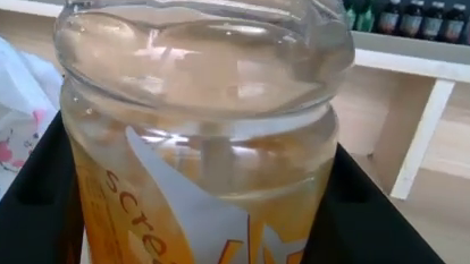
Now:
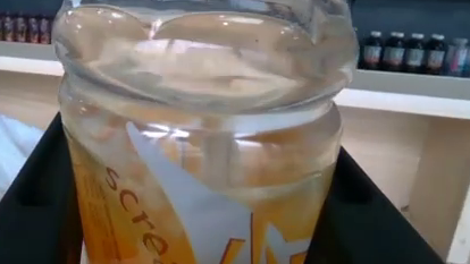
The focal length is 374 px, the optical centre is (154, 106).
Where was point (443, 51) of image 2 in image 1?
[462, 22]
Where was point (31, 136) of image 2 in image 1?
[48, 69]
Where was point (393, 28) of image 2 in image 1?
out of view
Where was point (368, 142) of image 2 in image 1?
[343, 95]
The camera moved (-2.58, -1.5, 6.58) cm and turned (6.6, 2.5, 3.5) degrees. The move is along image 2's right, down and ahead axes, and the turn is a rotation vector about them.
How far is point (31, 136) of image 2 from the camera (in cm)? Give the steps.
Same point in image 1: (48, 69)
Lens distortion: small
Corrected for the turn = (48, 69) rotated by (-6.6, -2.5, -3.5) degrees = (30, 119)
Shift in y = 119 − 136 = -17 px
Pixels from centre = 119 − 106 = 13 px
Depth = (focal length × move down − pixels from centre × move ahead) / shift = (374 × (-1.5) − 13 × 6.58) / (-17) = (-561 − 85.54) / (-17) = -646.54 / (-17) = 38.0 cm
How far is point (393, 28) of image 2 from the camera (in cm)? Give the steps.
Same point in image 1: out of view, so can't triangulate
Depth by eye ≈ 163.5 cm
